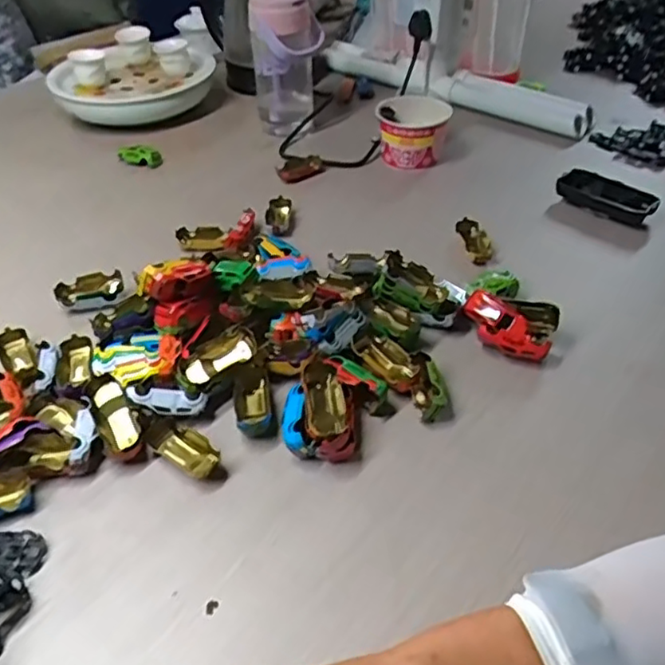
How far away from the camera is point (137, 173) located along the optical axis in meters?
0.851

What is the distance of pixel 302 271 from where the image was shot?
62.6 cm

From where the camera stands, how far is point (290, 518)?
0.452m

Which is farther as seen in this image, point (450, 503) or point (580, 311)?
point (580, 311)

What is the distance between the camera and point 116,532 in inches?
17.45

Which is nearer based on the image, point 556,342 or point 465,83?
point 556,342

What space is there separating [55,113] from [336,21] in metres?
0.586

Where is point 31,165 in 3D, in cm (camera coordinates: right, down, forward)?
(-40.4, -22.4, 85.1)

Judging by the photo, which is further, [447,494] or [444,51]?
[444,51]

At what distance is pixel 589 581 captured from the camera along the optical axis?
1.085ft

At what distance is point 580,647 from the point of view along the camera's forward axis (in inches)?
11.86

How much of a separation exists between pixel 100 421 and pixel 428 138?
1.660 feet

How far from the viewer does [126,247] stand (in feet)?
2.450

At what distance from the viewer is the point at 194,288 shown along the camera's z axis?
0.572 m

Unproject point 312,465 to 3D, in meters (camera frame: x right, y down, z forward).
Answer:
(-0.015, 0.101, 0.482)

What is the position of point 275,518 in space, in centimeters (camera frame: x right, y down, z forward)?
(-4.1, 13.3, 45.2)

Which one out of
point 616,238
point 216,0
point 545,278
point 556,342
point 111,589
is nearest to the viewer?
point 111,589

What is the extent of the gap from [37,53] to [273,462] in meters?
1.971

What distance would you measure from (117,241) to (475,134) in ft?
1.537

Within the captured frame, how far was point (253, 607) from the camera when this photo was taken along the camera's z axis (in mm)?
402

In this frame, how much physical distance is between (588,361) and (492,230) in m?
0.226

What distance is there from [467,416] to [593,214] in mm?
282

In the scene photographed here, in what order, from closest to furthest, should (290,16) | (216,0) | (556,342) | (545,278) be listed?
1. (556,342)
2. (545,278)
3. (290,16)
4. (216,0)
